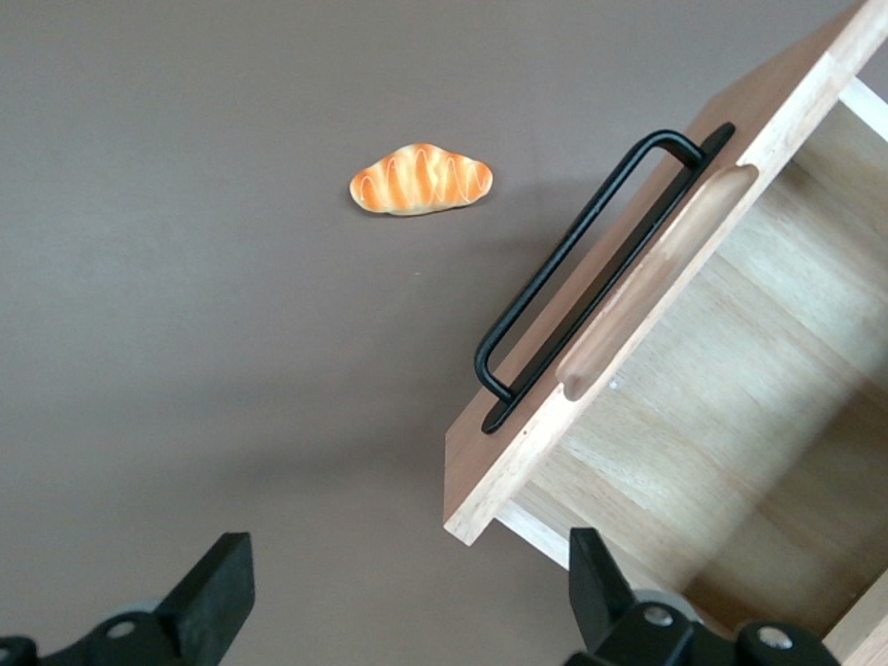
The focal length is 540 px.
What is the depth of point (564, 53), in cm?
51.4
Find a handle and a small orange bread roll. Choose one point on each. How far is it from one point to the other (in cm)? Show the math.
Handle: pixel (676, 144), depth ≈ 26.6 cm
Small orange bread roll: pixel (423, 179), depth ≈ 49.5 cm
Difference across the image ≈ 14.5 cm
Depth difference = 49.5 − 26.6 = 22.9 cm
Distance = √(difference across the image² + depth difference²) = √(14.5² + 22.9²) = 27.1 cm
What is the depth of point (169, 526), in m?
0.571
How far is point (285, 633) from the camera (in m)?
0.589
